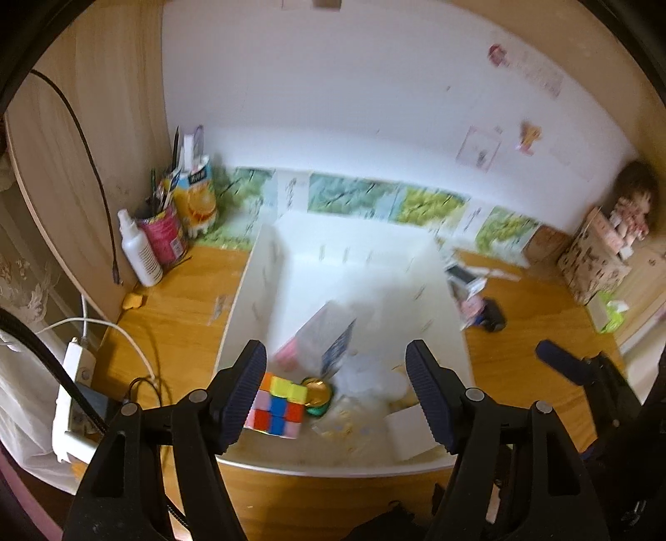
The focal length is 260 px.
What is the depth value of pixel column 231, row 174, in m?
0.41 metres from the camera.
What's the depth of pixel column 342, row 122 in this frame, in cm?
About 33 centimetres.
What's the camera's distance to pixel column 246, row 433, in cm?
Roughly 22 centimetres.
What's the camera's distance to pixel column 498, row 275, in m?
Pixel column 498, row 275 sits about 0.45 metres away.
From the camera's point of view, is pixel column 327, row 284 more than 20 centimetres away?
yep
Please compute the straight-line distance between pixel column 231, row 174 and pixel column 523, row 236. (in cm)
approx 59 centimetres
